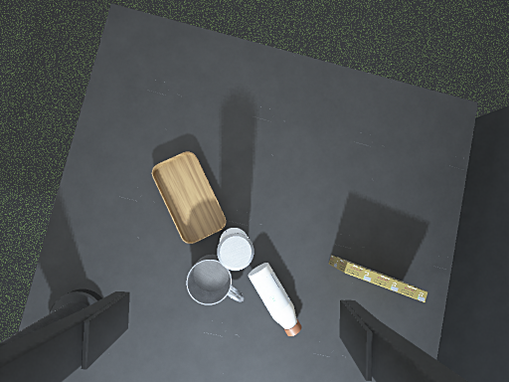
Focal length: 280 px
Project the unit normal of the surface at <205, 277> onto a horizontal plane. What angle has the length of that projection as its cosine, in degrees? 90 degrees
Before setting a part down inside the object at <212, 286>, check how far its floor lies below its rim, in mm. 64 mm
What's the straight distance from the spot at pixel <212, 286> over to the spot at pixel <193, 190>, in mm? 181 mm
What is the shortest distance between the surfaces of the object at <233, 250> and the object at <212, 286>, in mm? 8 mm
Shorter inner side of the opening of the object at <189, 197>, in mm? 83 mm
